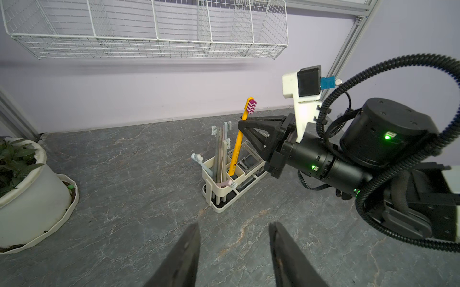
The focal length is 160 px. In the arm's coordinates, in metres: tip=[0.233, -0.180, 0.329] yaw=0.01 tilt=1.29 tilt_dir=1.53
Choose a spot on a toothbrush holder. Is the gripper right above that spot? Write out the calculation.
Toothbrush holder: at (224, 192)
Where the gripper would land: below the image
Offset right in the image ≈ 0.017 m
Offset up in the image ≈ 0.151 m
Image right, in the arm's axes = (cos(yaw), sin(yaw)) = (cos(0.01), sin(0.01)) = (1.000, 0.010)
Image up, in the arm's axes = (-sin(yaw), cos(yaw)) = (-0.010, 1.000)
Move = offset right × image right + offset up × image up = 0.017 × (1.000, 0.010) + 0.151 × (-0.010, 1.000) = (0.015, 0.151) m
Target = tip + move = (0.233, -0.180) + (0.015, 0.151) = (0.248, -0.029) m
Length of the move = √(0.015² + 0.151²) = 0.152 m
Lined up (within 0.02 m)? 0.152 ≥ 0.02, so no
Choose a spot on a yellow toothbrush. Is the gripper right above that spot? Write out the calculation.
Yellow toothbrush: at (238, 141)
Where the gripper would land: below the image
Offset right in the image ≈ 0.030 m
Offset up in the image ≈ 0.195 m
Image right, in the arm's axes = (cos(yaw), sin(yaw)) = (cos(0.01), sin(0.01)) = (1.000, 0.010)
Image up, in the arm's axes = (-sin(yaw), cos(yaw)) = (-0.010, 1.000)
Move = offset right × image right + offset up × image up = 0.030 × (1.000, 0.010) + 0.195 × (-0.010, 1.000) = (0.028, 0.195) m
Target = tip + move = (0.233, -0.180) + (0.028, 0.195) = (0.261, 0.015) m
Length of the move = √(0.028² + 0.195²) = 0.197 m
Lined up (within 0.02 m)? 0.197 ≥ 0.02, so no
